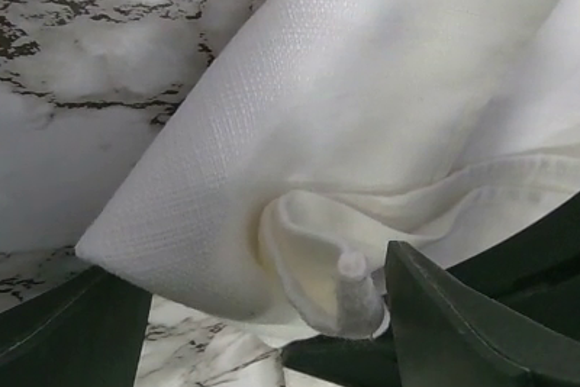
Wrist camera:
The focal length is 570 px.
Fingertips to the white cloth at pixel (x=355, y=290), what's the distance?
Around 2.5 cm, I'd say.
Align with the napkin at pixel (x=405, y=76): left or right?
Looks like right.
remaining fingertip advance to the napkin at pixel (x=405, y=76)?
Close to 5.5 cm.
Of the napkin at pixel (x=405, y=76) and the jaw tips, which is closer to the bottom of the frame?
The jaw tips are closer to the bottom edge than the napkin at pixel (x=405, y=76).
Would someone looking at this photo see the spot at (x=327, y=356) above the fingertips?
No.
